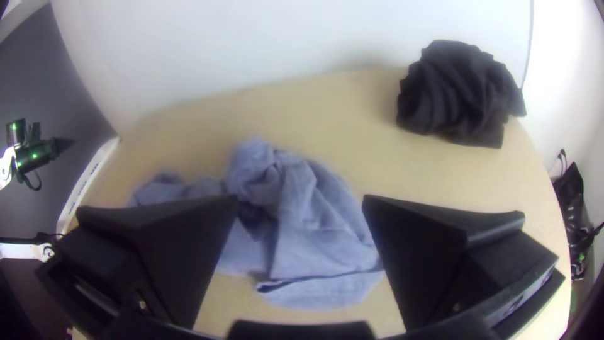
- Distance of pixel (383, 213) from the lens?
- around 86 millimeters
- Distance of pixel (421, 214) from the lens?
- around 60 millimeters
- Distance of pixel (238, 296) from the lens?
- around 190 millimeters
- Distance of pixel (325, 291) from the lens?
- around 158 millimeters
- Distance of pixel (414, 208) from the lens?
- around 68 millimeters
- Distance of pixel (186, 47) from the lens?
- around 631 millimeters
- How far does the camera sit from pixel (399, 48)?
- around 515 millimeters
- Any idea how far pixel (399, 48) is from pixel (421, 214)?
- around 586 millimeters
